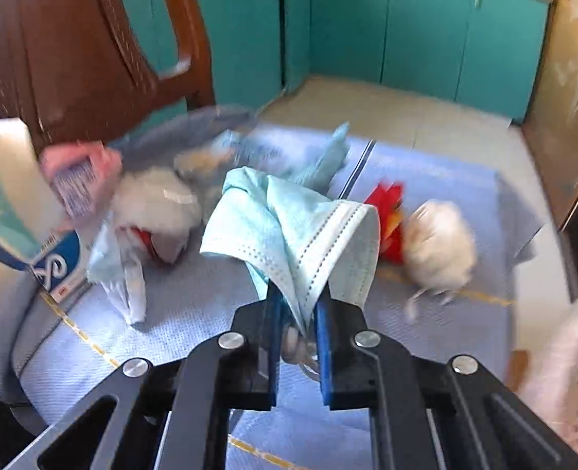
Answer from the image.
camera depth of point <403, 317>:
8.0 inches
the teal glove near <330, 159> camera depth:
10.3 inches
the white-blue box near <57, 262> range from camera:
8.6 inches
the red wrapper near <389, 215>/point <278, 236> farther from lens:
The red wrapper near <389, 215>
the pink packet near <81, 174> camera distance:
8.3 inches
excess range of point <405, 203> relative to the white wad near <441, 246>:
3.6 inches
point <159, 339> camera range:
8.0 inches
